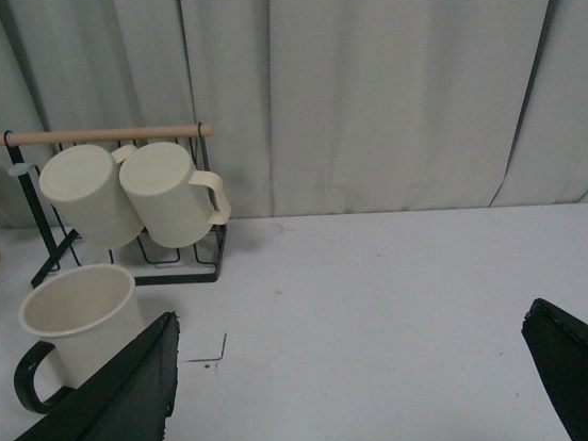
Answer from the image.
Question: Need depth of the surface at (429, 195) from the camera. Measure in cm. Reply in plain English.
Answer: The surface at (429, 195) appears at a camera distance of 63.8 cm.

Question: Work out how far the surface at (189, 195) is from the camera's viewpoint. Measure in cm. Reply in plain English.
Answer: Looking through the camera, the surface at (189, 195) is about 44.1 cm away.

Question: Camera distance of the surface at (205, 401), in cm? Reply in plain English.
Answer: Relative to the camera, the surface at (205, 401) sits at a depth of 38.1 cm.

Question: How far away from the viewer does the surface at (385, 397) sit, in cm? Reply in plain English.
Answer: The surface at (385, 397) has a depth from the camera of 37.6 cm.

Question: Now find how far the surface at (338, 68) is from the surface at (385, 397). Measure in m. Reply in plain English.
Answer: In the real scene, the surface at (385, 397) and the surface at (338, 68) are separated by 0.365 m, point to point.

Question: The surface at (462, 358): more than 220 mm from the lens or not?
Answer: Yes

